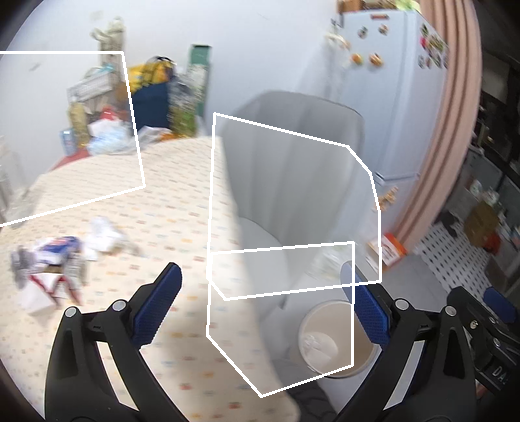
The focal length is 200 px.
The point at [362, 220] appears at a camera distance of 984 millimetres.
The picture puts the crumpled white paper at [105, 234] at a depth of 200 millimetres.
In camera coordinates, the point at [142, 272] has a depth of 207 millimetres.
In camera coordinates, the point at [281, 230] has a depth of 647 millimetres.
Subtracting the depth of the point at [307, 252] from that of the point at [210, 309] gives -316 millimetres.
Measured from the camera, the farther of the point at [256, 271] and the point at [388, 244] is the point at [388, 244].
